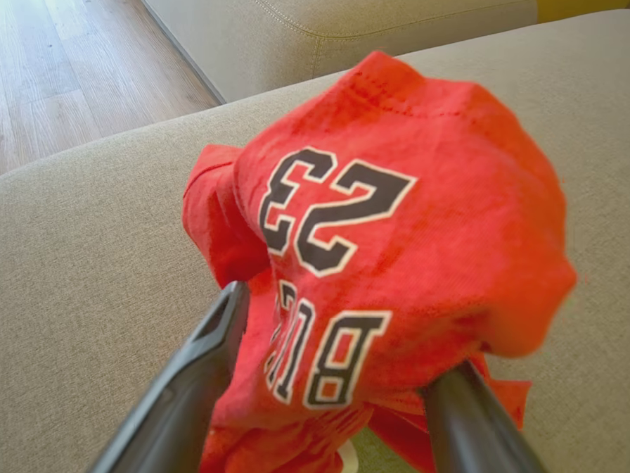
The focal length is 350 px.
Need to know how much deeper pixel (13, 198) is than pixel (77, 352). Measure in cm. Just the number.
7.0
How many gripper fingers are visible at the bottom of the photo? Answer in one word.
Two
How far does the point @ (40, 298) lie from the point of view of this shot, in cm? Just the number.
20.1
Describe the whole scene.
A crumpled red garment with black and white lettering and numbers lies on a beige upholstered surface. Two dark gripper fingers reach in from the bottom of the view. A wood-look floor shows in the upper left corner.
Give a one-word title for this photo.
Jersey
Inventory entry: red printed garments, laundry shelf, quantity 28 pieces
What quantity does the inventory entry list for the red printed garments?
The entry lists 28 pieces.
